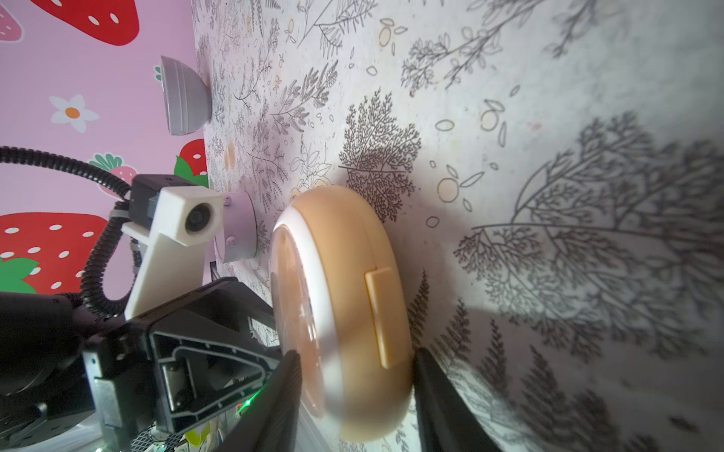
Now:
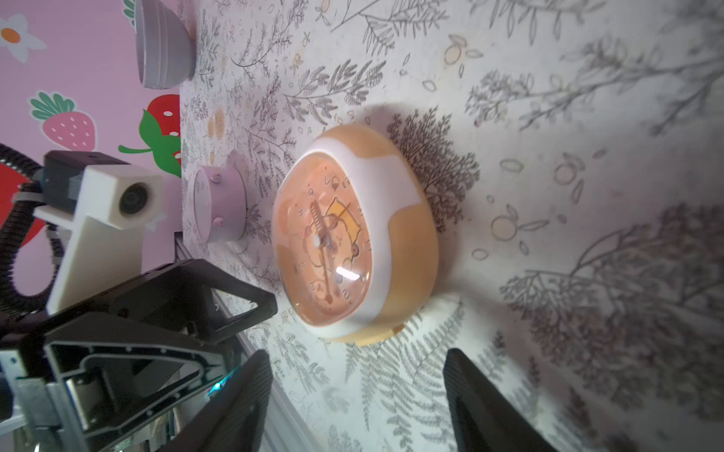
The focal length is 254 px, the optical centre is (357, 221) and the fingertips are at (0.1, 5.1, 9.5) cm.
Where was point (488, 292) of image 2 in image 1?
[445, 259]
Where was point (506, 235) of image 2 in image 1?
[451, 196]
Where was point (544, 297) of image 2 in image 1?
[493, 252]
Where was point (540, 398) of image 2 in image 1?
[506, 365]
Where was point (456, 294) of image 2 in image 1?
[419, 267]
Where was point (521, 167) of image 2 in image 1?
[452, 124]
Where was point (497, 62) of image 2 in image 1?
[419, 31]
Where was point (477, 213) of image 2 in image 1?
[424, 181]
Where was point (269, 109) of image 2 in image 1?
[263, 131]
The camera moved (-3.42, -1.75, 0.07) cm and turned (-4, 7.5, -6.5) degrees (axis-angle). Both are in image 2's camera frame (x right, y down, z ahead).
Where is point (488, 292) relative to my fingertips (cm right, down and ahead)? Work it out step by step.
In image 1: (445, 259)
Lens distortion: small
With the camera's turn undone = (445, 259) rotated by (4, -7.5, 6.5) degrees = (405, 247)
Shift in x = 405 - 488 = -83 px
Pixels from centre = 405 - 357 = 48 px
Depth = (focal length * move right - pixels from centre * move ahead) / shift = (254 * (-3.42) - 48 * 0.07) / (-83) = (-868.68 - 3.36) / (-83) = -872.04 / (-83) = 10.5 cm
Right of the camera = (x - centre x) * depth / focal length = (488 - 357) * 10.5 / 254 = 5.4 cm
Down from the camera = (y - centre y) * depth / focal length = (292 - 221) * 10.5 / 254 = 2.9 cm
Offset = (right, down, depth) - fingertips = (5.4, 2.9, 10.5) - (0.1, 5.1, 9.5) = (5.3, -2.2, 1.0) cm
Is that point where the fingertips would close? no
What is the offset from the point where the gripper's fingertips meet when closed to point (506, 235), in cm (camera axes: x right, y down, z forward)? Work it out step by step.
In image 1: (451, 196)
Lens distortion: small
With the camera's turn undone = (451, 196) rotated by (4, -7.5, 6.5) degrees = (418, 188)
Shift in x = 418 - 506 = -88 px
Pixels from centre = 418 - 357 = 61 px
Depth = (focal length * move right - pixels from centre * move ahead) / shift = (254 * (-3.42) - 61 * 0.07) / (-88) = (-868.68 - 4.27) / (-88) = -872.95 / (-88) = 9.9 cm
Right of the camera = (x - centre x) * depth / focal length = (506 - 357) * 9.9 / 254 = 5.8 cm
Down from the camera = (y - centre y) * depth / focal length = (235 - 221) * 9.9 / 254 = 0.5 cm
Offset = (right, down, depth) - fingertips = (5.8, 0.5, 9.9) - (0.1, 5.1, 9.5) = (5.7, -4.6, 0.4) cm
Is that point where the fingertips would close? no
